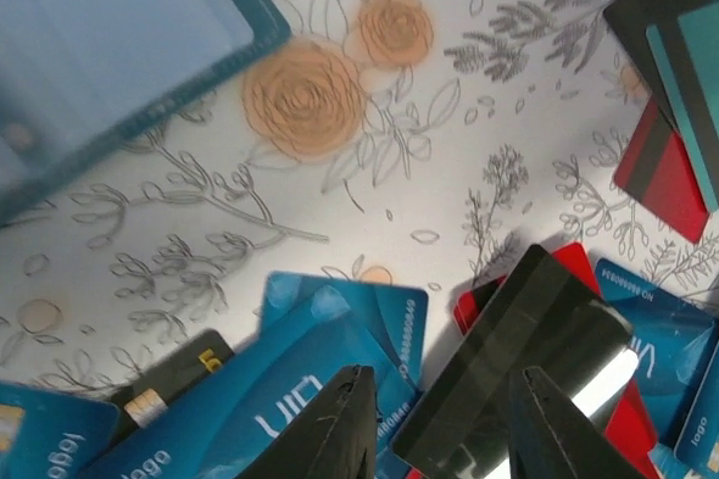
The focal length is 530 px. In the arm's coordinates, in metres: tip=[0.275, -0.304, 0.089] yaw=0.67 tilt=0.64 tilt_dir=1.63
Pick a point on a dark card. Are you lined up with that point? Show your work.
Dark card: at (143, 397)
Spot straight below the gripper: (347, 330)
Error right in the picture ≈ -0.059 m
Error up in the picture ≈ -0.016 m
Picture right, in the arm's axes = (cos(yaw), sin(yaw)) = (cos(0.67), sin(0.67)) = (0.784, 0.621)
Picture up, in the arm's axes = (-sin(yaw), cos(yaw)) = (-0.621, 0.784)
Move = error right × picture right + error up × picture up = -0.059 × (0.784, 0.621) + (-0.016) × (-0.621, 0.784) = (-0.036, -0.049) m
Goal = tip + move = (0.275, -0.304) + (-0.036, -0.049) = (0.239, -0.353) m
Length of the move = √((-0.036)² + (-0.049)²) = 0.061 m
Lined up (within 0.02 m)? 0.061 ≥ 0.02, so no
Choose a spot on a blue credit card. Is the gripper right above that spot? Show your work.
Blue credit card: at (11, 438)
Spot straight below the gripper: (347, 330)
Error right in the picture ≈ -0.089 m
Error up in the picture ≈ -0.022 m
Picture right, in the arm's axes = (cos(yaw), sin(yaw)) = (cos(0.67), sin(0.67)) = (0.784, 0.621)
Picture up, in the arm's axes = (-sin(yaw), cos(yaw)) = (-0.621, 0.784)
Move = error right × picture right + error up × picture up = -0.089 × (0.784, 0.621) + (-0.022) × (-0.621, 0.784) = (-0.056, -0.073) m
Goal = tip + move = (0.275, -0.304) + (-0.056, -0.073) = (0.219, -0.377) m
Length of the move = √((-0.056)² + (-0.073)²) = 0.092 m
Lined up (within 0.02 m)? 0.092 ≥ 0.02, so no
